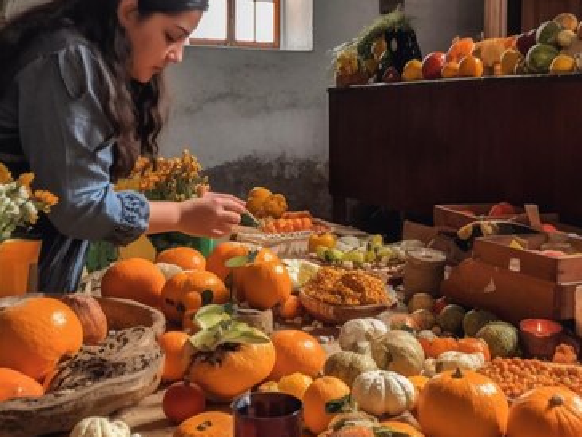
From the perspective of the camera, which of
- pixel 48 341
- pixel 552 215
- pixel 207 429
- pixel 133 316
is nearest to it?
pixel 207 429

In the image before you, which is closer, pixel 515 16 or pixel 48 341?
pixel 48 341

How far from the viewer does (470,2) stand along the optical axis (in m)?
8.14

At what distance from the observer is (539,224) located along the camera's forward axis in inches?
105

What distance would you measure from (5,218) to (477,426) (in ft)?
2.59

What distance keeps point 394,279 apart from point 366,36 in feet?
10.1

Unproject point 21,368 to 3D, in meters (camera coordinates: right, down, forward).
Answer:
(-0.42, 0.24, 1.51)

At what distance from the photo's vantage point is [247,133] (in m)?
7.44

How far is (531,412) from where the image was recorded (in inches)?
49.9

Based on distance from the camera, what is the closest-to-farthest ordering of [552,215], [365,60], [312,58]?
[552,215]
[365,60]
[312,58]

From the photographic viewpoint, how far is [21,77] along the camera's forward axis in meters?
2.01

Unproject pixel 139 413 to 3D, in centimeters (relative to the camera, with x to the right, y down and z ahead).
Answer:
(-24, 32, 153)

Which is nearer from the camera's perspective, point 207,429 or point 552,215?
point 207,429

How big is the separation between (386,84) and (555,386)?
12.1 feet

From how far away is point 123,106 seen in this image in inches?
81.5

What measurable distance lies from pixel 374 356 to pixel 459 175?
2.61m

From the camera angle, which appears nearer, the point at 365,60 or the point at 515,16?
the point at 365,60

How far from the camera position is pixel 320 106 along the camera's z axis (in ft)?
25.2

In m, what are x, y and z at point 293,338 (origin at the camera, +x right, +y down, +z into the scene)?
(0.00, 0.21, 1.66)

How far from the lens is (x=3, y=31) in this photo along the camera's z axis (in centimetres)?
216

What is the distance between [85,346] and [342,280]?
28.0 inches

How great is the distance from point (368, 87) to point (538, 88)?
6.20ft

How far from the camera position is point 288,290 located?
6.81 feet
